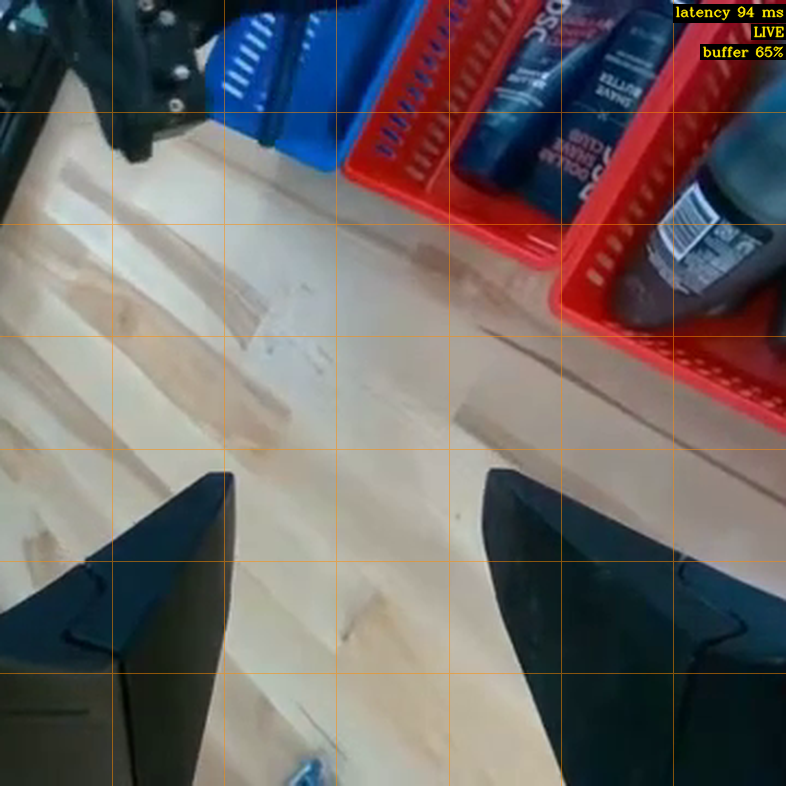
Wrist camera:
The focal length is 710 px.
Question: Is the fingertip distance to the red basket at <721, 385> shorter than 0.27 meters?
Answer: yes

